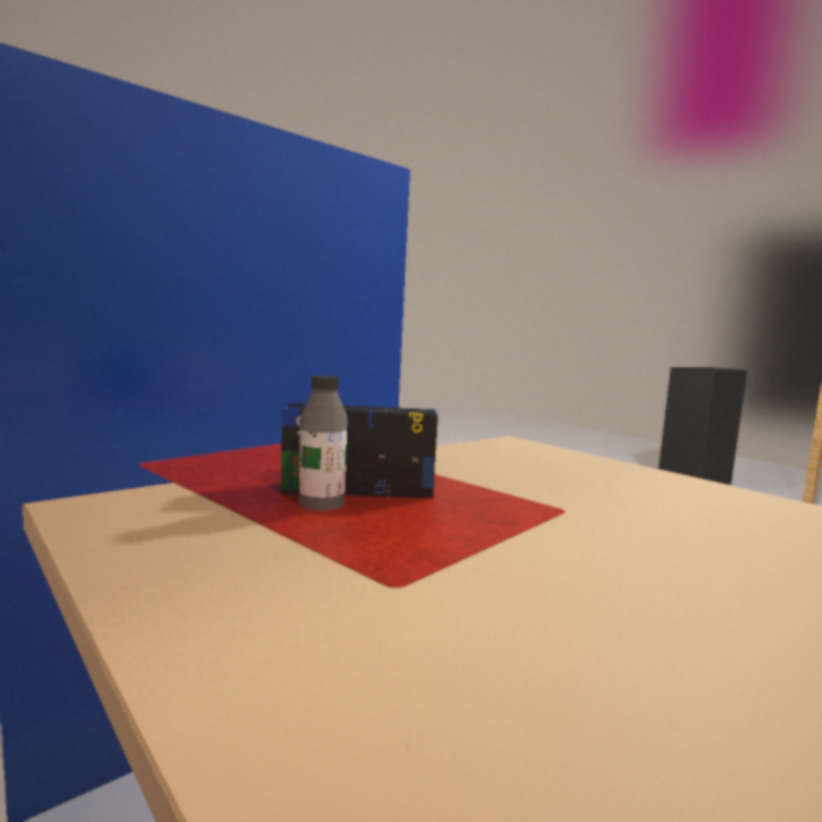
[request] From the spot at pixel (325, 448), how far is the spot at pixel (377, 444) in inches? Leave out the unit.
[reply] 3.2
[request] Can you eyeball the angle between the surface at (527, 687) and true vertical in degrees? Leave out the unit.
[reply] 90
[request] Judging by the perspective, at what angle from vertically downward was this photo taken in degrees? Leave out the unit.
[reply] 82
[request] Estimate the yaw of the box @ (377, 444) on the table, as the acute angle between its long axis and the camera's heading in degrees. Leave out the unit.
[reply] 87
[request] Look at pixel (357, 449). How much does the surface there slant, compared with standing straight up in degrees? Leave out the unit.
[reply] 0
